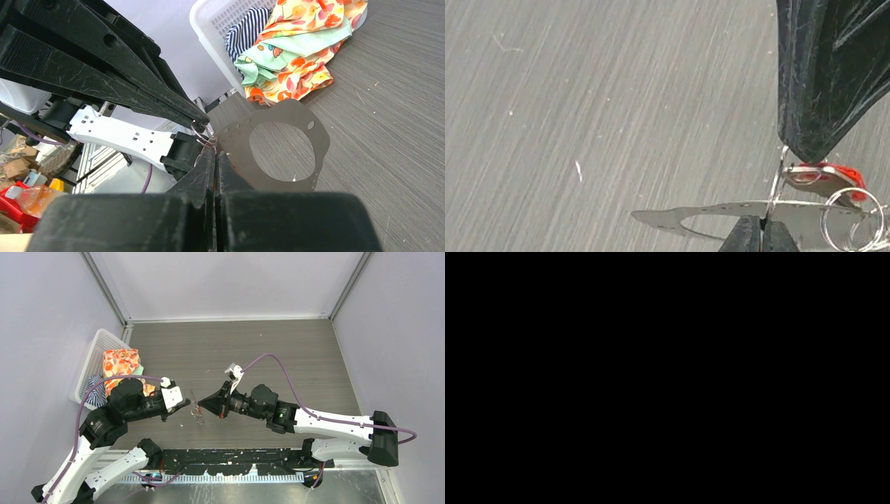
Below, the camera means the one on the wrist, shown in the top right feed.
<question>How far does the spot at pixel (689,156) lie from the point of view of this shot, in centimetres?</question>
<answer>49 cm.</answer>
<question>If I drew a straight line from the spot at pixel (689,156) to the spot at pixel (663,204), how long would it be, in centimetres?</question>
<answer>5 cm.</answer>
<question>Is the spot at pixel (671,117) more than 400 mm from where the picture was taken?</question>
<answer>Yep.</answer>
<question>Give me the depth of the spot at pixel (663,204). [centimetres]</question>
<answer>49 cm.</answer>
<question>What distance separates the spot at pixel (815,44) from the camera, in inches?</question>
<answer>5 in.</answer>
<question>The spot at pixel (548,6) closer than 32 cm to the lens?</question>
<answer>Nope.</answer>
